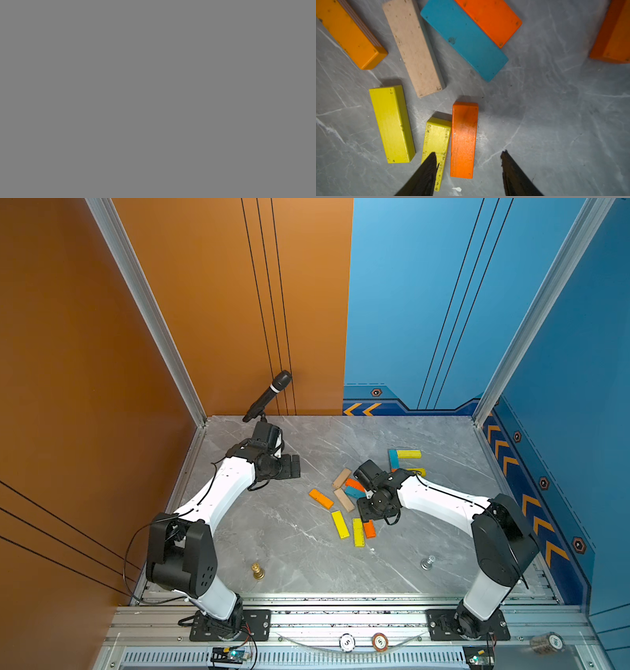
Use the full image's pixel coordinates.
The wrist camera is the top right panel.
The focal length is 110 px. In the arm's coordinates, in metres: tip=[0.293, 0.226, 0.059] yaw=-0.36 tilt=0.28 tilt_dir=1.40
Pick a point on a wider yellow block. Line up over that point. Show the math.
Wider yellow block: pixel (392, 123)
Going straight down, the gripper lands at: (471, 136)
Error right in the picture ≈ -0.094 m
Error up in the picture ≈ 0.013 m
Picture right, in the arm's axes = (cos(yaw), sin(yaw)) = (cos(-0.36), sin(-0.36)) = (0.936, -0.352)
Picture up, in the arm's axes = (-sin(yaw), cos(yaw)) = (0.352, 0.936)
Move = error right · picture right + error up · picture up = -0.094 · (0.936, -0.352) + 0.013 · (0.352, 0.936) = (-0.083, 0.045) m
Target = tip + move = (0.293, 0.226) + (-0.083, 0.045) = (0.210, 0.271) m
Length of the move = √((-0.083)² + 0.045²) = 0.094 m
Lined up to begin with (within 0.02 m)? 0.094 ≥ 0.02, so no
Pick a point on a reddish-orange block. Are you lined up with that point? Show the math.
Reddish-orange block: pixel (463, 139)
Going straight down, the gripper lands at: (471, 136)
Error right in the picture ≈ -0.010 m
Error up in the picture ≈ -0.004 m
Picture right, in the arm's axes = (cos(yaw), sin(yaw)) = (cos(-0.36), sin(-0.36)) = (0.936, -0.352)
Picture up, in the arm's axes = (-sin(yaw), cos(yaw)) = (0.352, 0.936)
Move = error right · picture right + error up · picture up = -0.010 · (0.936, -0.352) + (-0.004) · (0.352, 0.936) = (-0.011, 0.000) m
Target = tip + move = (0.293, 0.226) + (-0.011, 0.000) = (0.282, 0.226) m
Length of the move = √((-0.011)² + 0.000²) = 0.011 m
Lined up (within 0.02 m)? 0.011 < 0.02, so yes
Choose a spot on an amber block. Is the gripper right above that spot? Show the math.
Amber block: pixel (349, 32)
Going straight down, the gripper lands at: (471, 136)
Error right in the picture ≈ -0.126 m
Error up in the picture ≈ 0.105 m
Picture right, in the arm's axes = (cos(yaw), sin(yaw)) = (cos(-0.36), sin(-0.36)) = (0.936, -0.352)
Picture up, in the arm's axes = (-sin(yaw), cos(yaw)) = (0.352, 0.936)
Move = error right · picture right + error up · picture up = -0.126 · (0.936, -0.352) + 0.105 · (0.352, 0.936) = (-0.081, 0.143) m
Target = tip + move = (0.293, 0.226) + (-0.081, 0.143) = (0.212, 0.369) m
Length of the move = √((-0.081)² + 0.143²) = 0.164 m
Lined up (within 0.02 m)? 0.164 ≥ 0.02, so no
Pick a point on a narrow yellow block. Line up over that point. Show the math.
Narrow yellow block: pixel (437, 134)
Going straight down, the gripper lands at: (471, 136)
Error right in the picture ≈ -0.041 m
Error up in the picture ≈ 0.002 m
Picture right, in the arm's axes = (cos(yaw), sin(yaw)) = (cos(-0.36), sin(-0.36)) = (0.936, -0.352)
Picture up, in the arm's axes = (-sin(yaw), cos(yaw)) = (0.352, 0.936)
Move = error right · picture right + error up · picture up = -0.041 · (0.936, -0.352) + 0.002 · (0.352, 0.936) = (-0.038, 0.016) m
Target = tip + move = (0.293, 0.226) + (-0.038, 0.016) = (0.255, 0.242) m
Length of the move = √((-0.038)² + 0.016²) = 0.041 m
Lined up to begin with (within 0.02 m)? 0.041 ≥ 0.02, so no
